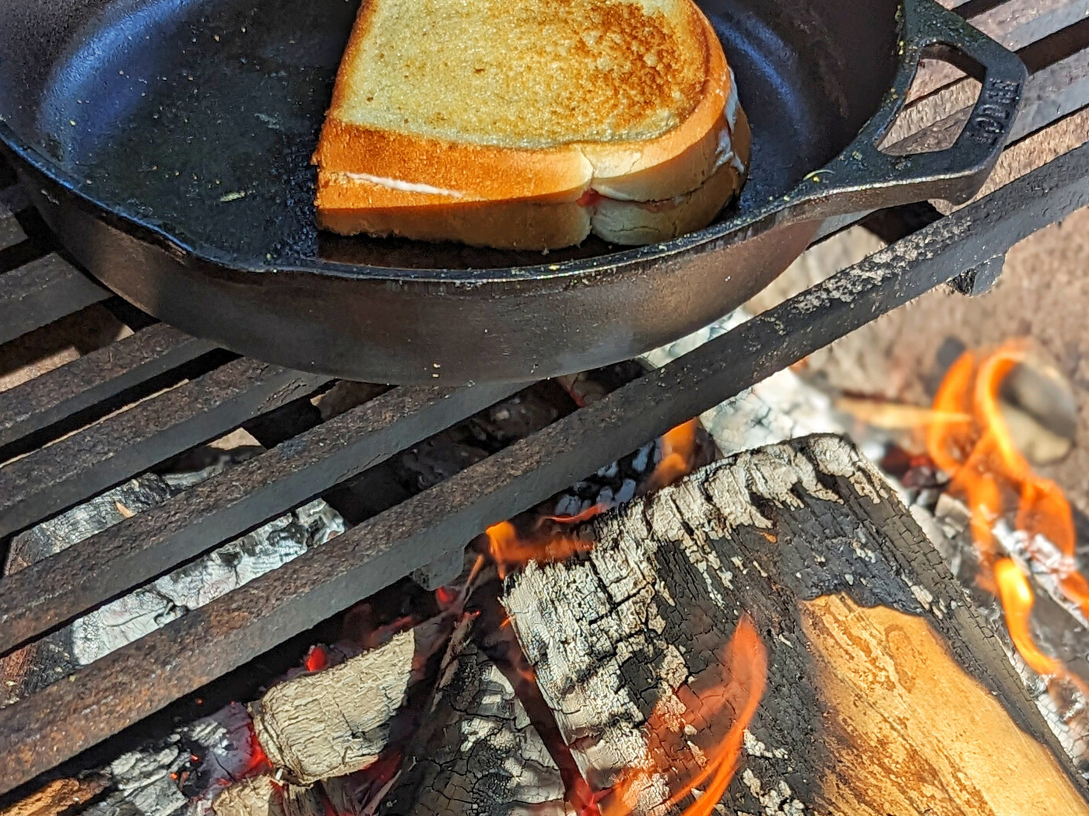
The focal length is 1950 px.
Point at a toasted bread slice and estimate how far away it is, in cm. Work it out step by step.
Position in the image: (517, 97)
Opposite edges: (328, 113), (730, 75)
Size in the image = sqrt((730 - 328)^2 + (113 - 75)^2) = 404 px
True size: about 12.6 cm
Depth = focal length * true size / size in the image = 1950 * 12.6 / 404 = 60.8 cm
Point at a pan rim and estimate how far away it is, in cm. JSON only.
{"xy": [438, 278], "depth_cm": 50.0}
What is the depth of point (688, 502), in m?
0.623
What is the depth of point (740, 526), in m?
0.616
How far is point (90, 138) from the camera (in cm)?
61.9
